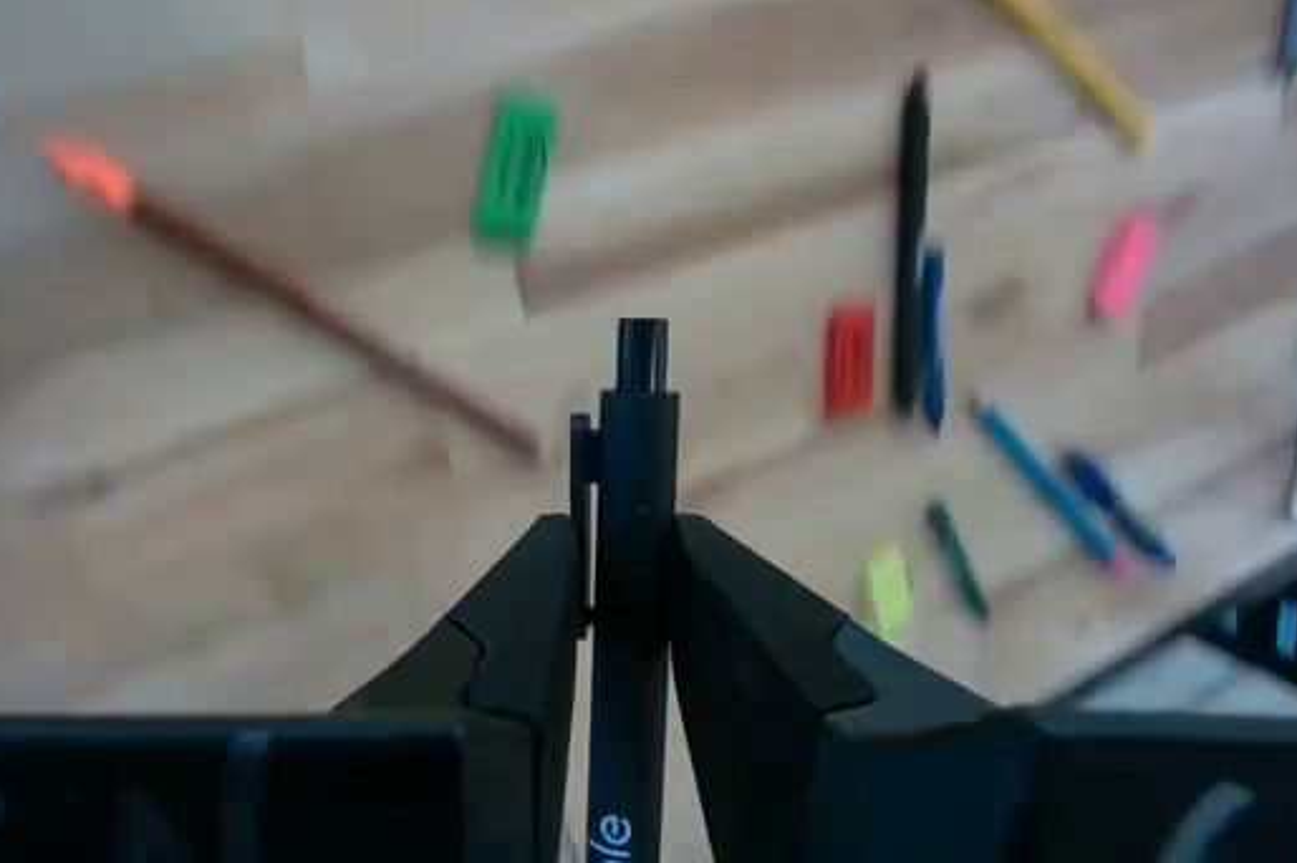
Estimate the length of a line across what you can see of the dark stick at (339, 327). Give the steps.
True span ≈ 15.2 cm
Edge pixels: (136, 202), (538, 449)
Span in pixels = sqrt((538 - 136)^2 + (449 - 202)^2) = 472 px
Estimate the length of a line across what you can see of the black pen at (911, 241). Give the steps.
True span ≈ 14.4 cm
Edge pixels: (907, 417), (915, 74)
Span in pixels = sqrt((915 - 907)^2 + (417 - 74)^2) = 343 px
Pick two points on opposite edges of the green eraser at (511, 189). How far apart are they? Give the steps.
True span ≈ 5.0 cm
Edge pixels: (500, 245), (532, 94)
Span in pixels = sqrt((532 - 500)^2 + (245 - 94)^2) = 154 px
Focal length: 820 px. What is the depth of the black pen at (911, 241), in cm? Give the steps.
Depth = focal length * true span / span in pixels = 820 * 14.4 / 343 = 34.4 cm
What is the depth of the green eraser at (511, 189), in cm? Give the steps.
Depth = focal length * true span / span in pixels = 820 * 5.0 / 154 = 26.6 cm
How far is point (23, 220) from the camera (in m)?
0.225
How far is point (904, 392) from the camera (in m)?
0.361
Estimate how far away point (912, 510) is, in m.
0.388
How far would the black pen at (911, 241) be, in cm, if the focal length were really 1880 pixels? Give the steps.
Depth = focal length * true span / span in pixels = 1880 * 14.4 / 343 = 78.9 cm
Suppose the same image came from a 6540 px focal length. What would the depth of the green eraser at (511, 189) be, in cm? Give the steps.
Depth = focal length * true span / span in pixels = 6540 * 5.0 / 154 = 212.3 cm
